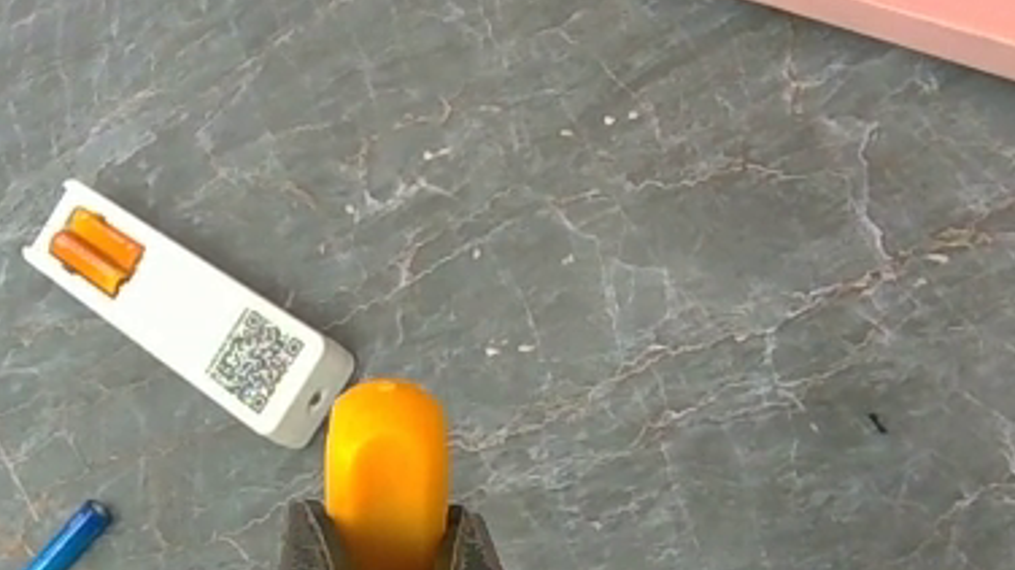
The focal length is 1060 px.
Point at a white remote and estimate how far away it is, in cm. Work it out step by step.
Position in the image: (273, 371)
Edge pixels: (159, 357), (215, 268)
Apparent span = sqrt((215 - 159)^2 + (357 - 268)^2) = 105 px
Real span ≈ 3.4 cm
Depth = focal length * real span / apparent span = 1060 * 3.4 / 105 = 34.3 cm
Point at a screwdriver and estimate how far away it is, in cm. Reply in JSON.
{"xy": [387, 484], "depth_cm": 13.0}
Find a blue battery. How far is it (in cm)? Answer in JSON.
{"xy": [87, 525], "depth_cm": 35.4}
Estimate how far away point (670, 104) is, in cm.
30.5
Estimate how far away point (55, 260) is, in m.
0.384
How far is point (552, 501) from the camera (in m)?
0.286
